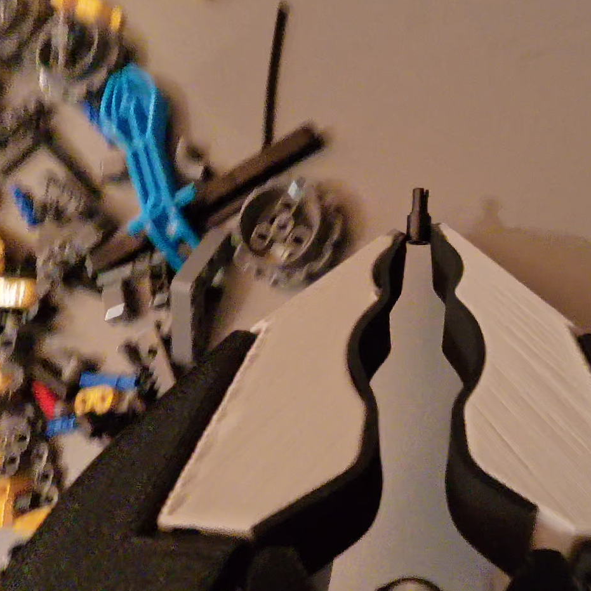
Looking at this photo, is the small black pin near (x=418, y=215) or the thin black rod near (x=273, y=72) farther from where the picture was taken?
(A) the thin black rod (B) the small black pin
A
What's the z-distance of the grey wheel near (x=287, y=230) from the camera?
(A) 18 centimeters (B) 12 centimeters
A
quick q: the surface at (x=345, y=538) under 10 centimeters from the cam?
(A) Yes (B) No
A
